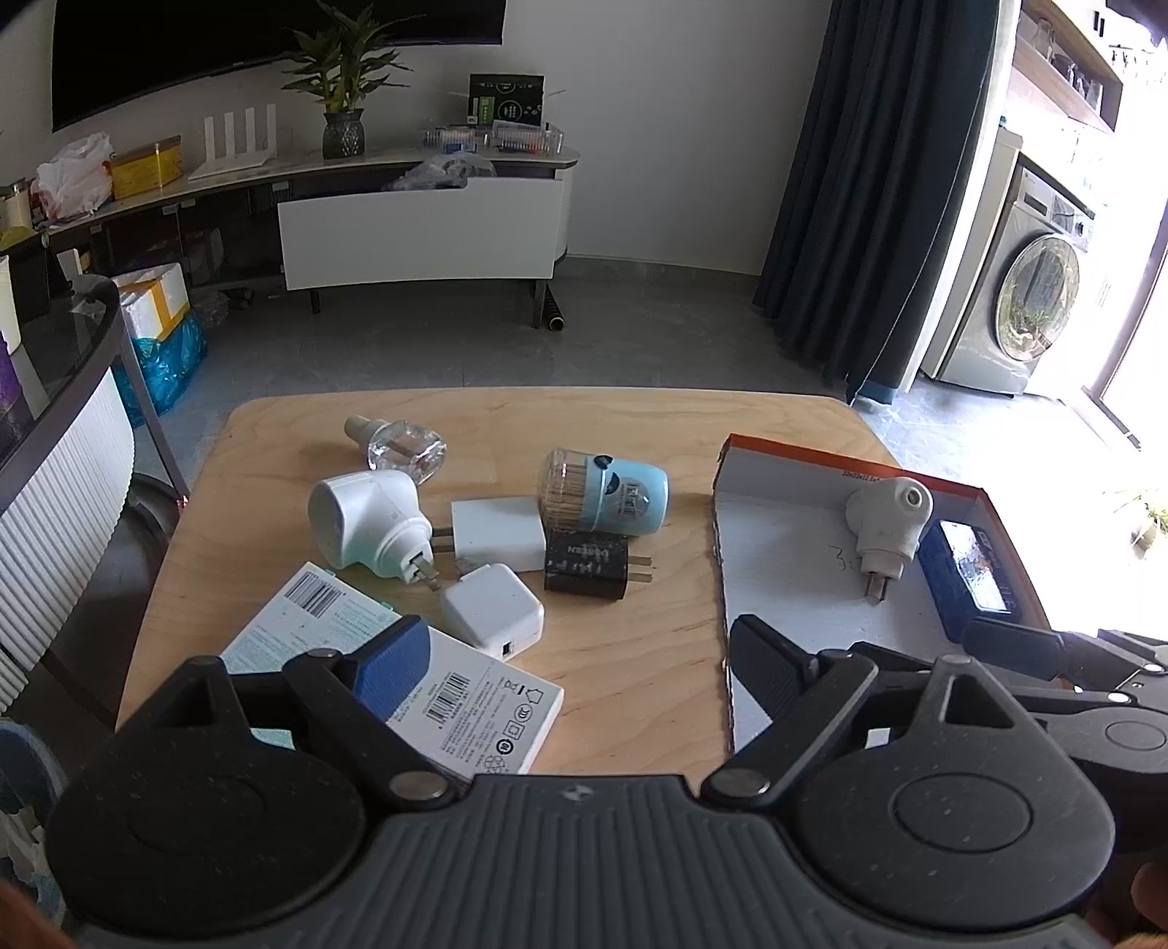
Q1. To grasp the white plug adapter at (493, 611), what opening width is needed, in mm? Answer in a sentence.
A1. Edge to edge, the white plug adapter at (493, 611) spans 42 mm.

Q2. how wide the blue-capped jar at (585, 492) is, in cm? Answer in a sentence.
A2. The physical width of the blue-capped jar at (585, 492) comes out to 4.3 cm.

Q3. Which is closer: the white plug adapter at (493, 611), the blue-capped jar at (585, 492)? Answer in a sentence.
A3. Looking at the white plug adapter at (493, 611) and the blue-capped jar at (585, 492), the camera sits closer to the white plug adapter.

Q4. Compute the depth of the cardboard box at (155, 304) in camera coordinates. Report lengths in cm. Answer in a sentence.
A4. In camera coordinates, the cardboard box at (155, 304) has a depth of 85.0 cm.

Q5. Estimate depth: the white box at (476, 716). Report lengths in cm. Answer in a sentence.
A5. The distance between the lens and the white box at (476, 716) is 21.4 cm.

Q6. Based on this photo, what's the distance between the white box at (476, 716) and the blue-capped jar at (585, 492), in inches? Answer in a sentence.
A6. A straight line from the white box at (476, 716) to the blue-capped jar at (585, 492) would be 5.4 in long.

